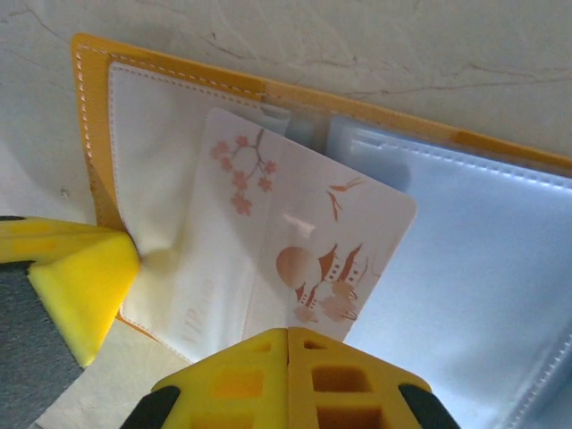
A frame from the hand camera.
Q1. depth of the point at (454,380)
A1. That's 0.093 metres.

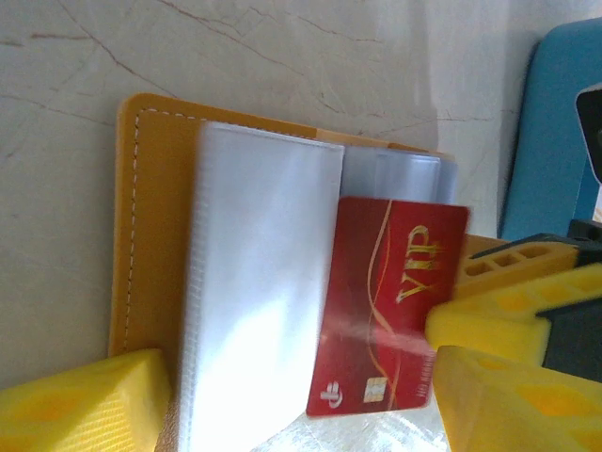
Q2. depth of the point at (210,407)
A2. That's 0.096 metres.

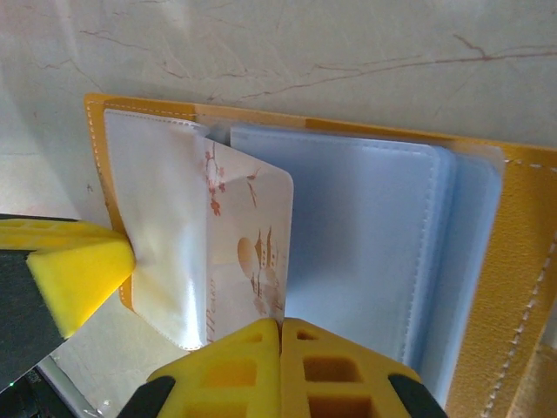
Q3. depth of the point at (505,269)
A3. That's 0.072 metres.

